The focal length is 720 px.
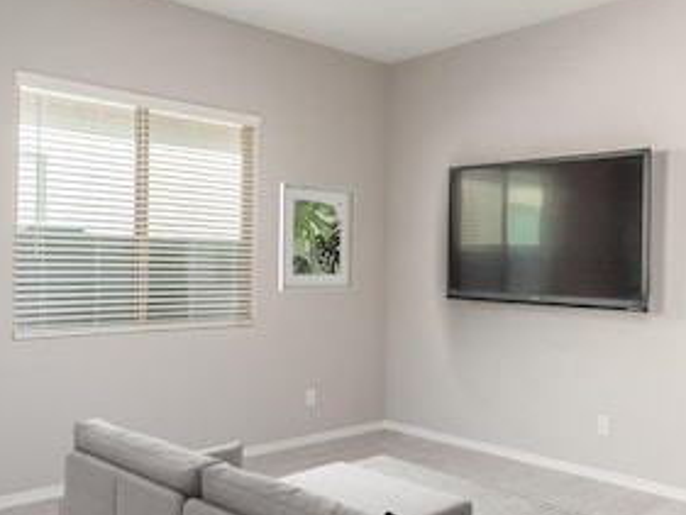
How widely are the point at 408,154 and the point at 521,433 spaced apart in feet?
7.69

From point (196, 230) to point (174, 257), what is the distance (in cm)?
23

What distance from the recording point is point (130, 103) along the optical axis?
4626mm

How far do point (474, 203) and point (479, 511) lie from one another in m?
2.13

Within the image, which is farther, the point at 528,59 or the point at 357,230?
the point at 357,230

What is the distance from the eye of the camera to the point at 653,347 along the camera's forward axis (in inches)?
159

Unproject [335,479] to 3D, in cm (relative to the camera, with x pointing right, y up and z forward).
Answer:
(-1, -93, 305)

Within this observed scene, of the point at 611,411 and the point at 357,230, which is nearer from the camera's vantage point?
the point at 611,411

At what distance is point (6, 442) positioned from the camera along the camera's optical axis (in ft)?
13.8

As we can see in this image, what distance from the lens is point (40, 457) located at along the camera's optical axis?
4.33m

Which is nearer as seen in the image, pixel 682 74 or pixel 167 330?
pixel 682 74

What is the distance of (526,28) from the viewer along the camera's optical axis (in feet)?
15.9

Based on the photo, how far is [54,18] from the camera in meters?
4.37

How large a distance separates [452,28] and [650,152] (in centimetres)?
176

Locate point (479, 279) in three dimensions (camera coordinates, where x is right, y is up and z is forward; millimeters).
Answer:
(980, -154, 4941)

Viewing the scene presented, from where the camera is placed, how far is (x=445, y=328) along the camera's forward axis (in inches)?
212

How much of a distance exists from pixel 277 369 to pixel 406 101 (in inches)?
92.4

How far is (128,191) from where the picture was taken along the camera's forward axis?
4692 mm

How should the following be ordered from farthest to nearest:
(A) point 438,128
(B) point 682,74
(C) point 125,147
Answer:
(A) point 438,128 > (C) point 125,147 > (B) point 682,74

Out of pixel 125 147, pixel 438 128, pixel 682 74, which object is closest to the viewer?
pixel 682 74

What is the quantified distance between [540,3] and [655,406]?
2.59 metres

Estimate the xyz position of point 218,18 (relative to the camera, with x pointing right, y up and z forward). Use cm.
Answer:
(-79, 160, 499)

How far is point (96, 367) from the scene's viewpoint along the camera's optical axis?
14.8 feet
